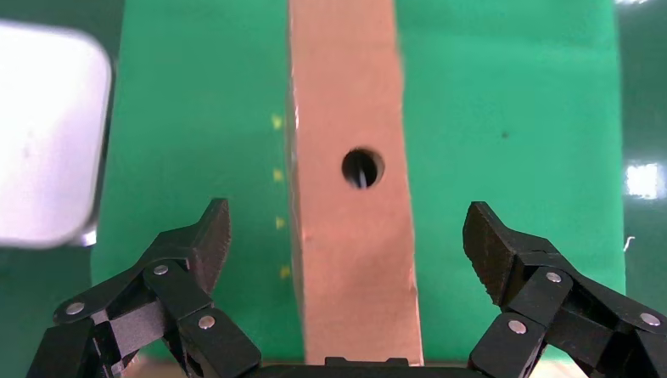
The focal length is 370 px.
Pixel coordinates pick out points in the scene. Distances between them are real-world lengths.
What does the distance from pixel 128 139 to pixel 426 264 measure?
361 mm

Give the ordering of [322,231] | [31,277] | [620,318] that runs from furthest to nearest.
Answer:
[31,277], [322,231], [620,318]

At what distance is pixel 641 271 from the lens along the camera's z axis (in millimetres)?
420

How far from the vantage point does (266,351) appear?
1.289ft

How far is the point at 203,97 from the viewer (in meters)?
0.419

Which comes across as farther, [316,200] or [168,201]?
[168,201]

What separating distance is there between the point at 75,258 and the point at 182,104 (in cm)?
20.9

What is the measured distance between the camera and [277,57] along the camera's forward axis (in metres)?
0.428

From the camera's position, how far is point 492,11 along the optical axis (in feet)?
1.465

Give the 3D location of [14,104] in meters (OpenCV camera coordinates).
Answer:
(-0.368, -0.097, 0.417)

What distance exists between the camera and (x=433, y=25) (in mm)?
442

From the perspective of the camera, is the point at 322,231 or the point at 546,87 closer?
the point at 322,231

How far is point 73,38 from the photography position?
1.407 ft

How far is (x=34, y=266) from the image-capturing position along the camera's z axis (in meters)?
0.403

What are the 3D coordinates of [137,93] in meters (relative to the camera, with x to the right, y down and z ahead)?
(-0.225, -0.110, 0.417)

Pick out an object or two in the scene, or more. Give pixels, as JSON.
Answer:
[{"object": "cardboard box", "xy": [353, 194]}]

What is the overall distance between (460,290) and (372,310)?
0.287 meters

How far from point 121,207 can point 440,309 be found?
1.209 feet
